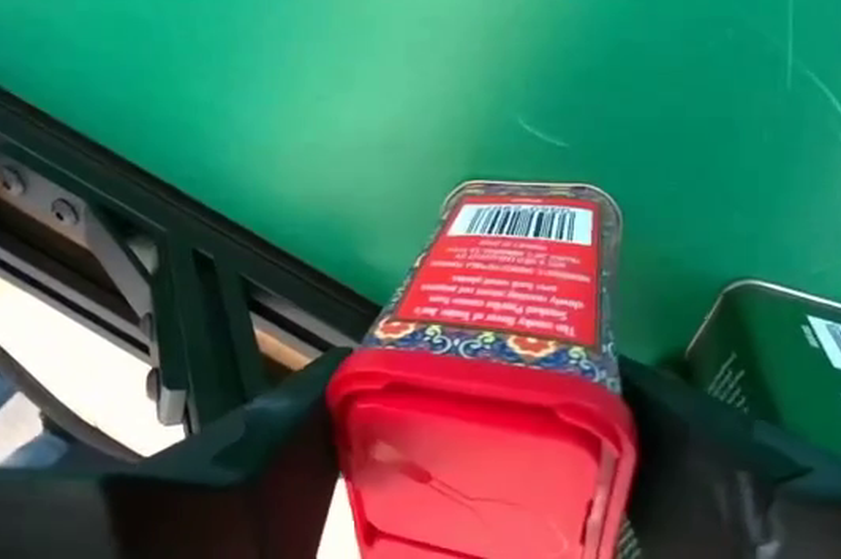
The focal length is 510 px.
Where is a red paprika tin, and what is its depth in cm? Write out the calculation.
Pixel: (487, 441)
Endpoints: (339, 370), (617, 370)
Span in the image = 617 − 339 = 278 px
Real span ≈ 4.2 cm
Depth = focal length × real span ÷ span in the image = 510 × 4.2 ÷ 278 = 7.7 cm
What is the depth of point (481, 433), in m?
0.074
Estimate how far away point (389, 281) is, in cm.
17.6
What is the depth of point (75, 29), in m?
0.157
